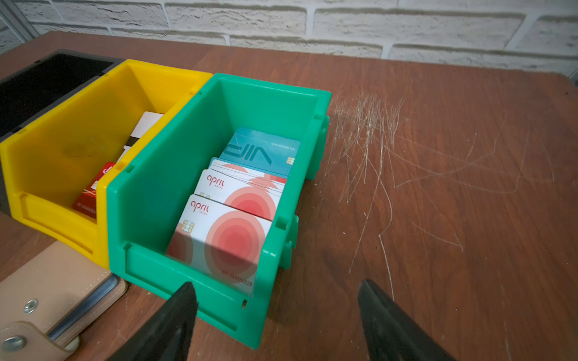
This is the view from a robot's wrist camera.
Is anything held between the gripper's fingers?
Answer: No, the gripper's fingers are open with nothing between them.
What's the depth of point (454, 131) in this frame? A rough figure will do.
Answer: around 254 millimeters
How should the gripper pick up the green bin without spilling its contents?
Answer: Grip one of its walls firmly, lift slowly and keep the bin level so that the loose cards or packs inside don't slide out.
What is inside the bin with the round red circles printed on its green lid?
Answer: The green bin has no lid; it is open at the top, and the red circles are printed on cards or packs inside it.
Please report the distance between the lens and point (99, 280). A rough figure will do.
Answer: around 149 millimeters
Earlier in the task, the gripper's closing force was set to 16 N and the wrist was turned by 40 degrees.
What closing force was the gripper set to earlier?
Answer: The closing force was set to 16 N.
Distance of the yellow bin at pixel (56, 225) relative to the green bin at pixel (149, 174)? A rough figure will do.
Answer: around 87 millimeters
